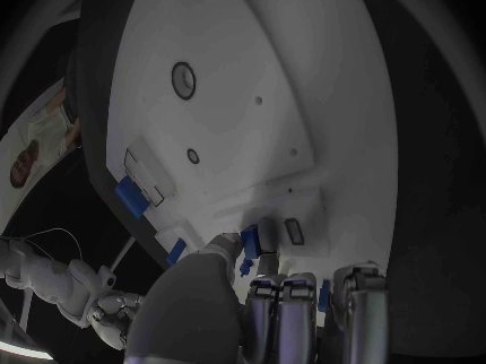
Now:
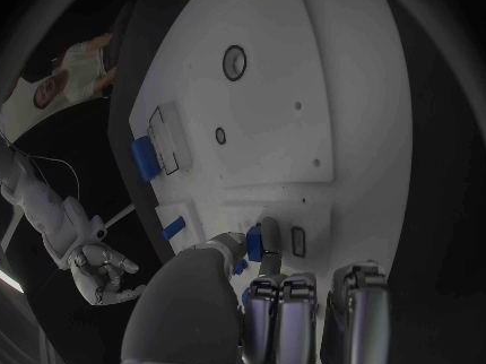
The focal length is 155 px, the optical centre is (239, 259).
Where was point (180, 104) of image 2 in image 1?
[147, 137]
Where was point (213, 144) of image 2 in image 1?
[188, 165]
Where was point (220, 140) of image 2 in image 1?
[194, 160]
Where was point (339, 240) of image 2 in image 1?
[335, 217]
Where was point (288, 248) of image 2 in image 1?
[286, 240]
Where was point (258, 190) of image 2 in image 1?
[244, 194]
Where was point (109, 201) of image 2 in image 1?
[111, 242]
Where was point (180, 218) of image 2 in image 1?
[179, 240]
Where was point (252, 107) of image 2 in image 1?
[214, 119]
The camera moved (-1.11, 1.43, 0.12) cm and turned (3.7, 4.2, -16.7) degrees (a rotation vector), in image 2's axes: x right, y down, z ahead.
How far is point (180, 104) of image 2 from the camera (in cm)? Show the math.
Match in image 1: (147, 137)
Lens distortion: too large to triangulate
Depth by eye ≈ 13.6 cm
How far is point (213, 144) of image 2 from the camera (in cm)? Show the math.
Match in image 1: (188, 165)
Lens distortion: too large to triangulate
Depth by eye ≈ 13.0 cm
